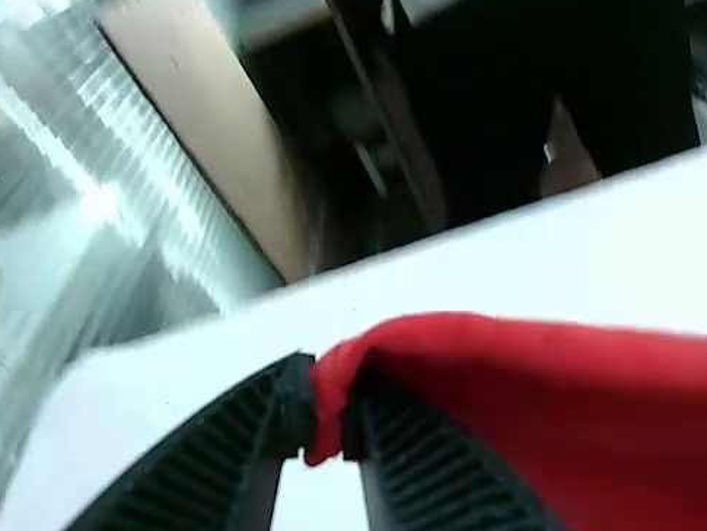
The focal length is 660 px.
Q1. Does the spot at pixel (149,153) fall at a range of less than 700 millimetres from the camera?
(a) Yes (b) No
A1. b

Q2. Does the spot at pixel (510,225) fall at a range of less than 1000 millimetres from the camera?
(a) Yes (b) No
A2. a

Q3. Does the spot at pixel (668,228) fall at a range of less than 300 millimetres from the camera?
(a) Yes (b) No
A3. b

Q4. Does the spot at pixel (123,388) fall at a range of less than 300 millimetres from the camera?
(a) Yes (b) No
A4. b

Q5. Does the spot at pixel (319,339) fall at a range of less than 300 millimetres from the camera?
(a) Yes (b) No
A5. b

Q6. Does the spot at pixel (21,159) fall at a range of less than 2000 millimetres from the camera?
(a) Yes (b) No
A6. a

